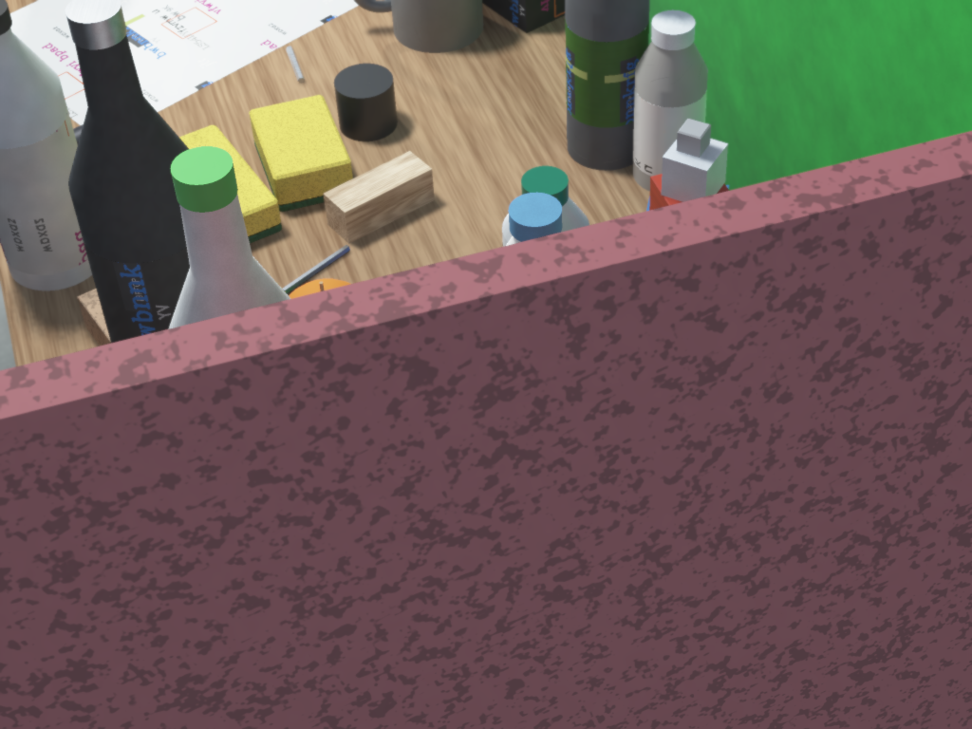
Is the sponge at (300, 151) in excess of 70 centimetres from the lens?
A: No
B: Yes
B
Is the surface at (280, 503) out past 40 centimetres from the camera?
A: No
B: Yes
B
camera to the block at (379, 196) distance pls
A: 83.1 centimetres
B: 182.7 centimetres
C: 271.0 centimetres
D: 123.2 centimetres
D
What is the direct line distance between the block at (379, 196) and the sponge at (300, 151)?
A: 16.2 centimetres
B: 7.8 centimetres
B
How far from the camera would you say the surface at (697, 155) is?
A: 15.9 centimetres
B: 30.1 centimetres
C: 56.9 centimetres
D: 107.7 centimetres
D
